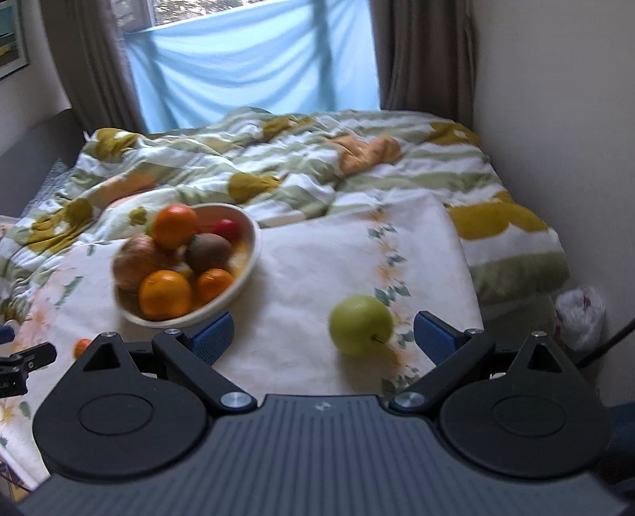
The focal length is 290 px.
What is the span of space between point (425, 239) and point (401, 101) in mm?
1127

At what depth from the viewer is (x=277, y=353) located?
254 mm

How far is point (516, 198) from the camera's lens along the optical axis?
861mm

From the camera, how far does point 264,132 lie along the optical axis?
1.076 m

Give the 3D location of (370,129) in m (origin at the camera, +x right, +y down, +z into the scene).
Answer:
(0.180, -0.417, 1.015)

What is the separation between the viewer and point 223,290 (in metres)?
0.280

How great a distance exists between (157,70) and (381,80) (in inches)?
47.01

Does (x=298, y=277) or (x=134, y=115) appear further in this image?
(x=134, y=115)

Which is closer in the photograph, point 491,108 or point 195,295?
point 195,295

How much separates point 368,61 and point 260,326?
141.5 cm

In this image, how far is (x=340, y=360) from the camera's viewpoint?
24.4cm

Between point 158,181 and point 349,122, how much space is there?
2.419 ft

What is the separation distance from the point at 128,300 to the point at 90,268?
0.589ft

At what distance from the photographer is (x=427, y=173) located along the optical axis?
0.760 m

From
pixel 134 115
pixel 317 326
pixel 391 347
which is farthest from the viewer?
pixel 134 115

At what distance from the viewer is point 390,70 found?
114.9 cm

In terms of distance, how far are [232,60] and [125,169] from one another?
795 mm

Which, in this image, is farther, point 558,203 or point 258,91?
point 258,91

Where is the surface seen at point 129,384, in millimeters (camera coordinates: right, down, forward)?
(-45, 33, 53)

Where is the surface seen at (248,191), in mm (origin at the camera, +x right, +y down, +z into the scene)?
(-189, -136, 747)

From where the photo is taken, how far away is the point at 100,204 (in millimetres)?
833

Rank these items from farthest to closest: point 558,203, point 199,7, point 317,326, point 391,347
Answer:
point 199,7 > point 558,203 > point 317,326 > point 391,347

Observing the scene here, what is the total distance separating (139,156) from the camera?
34.13 inches
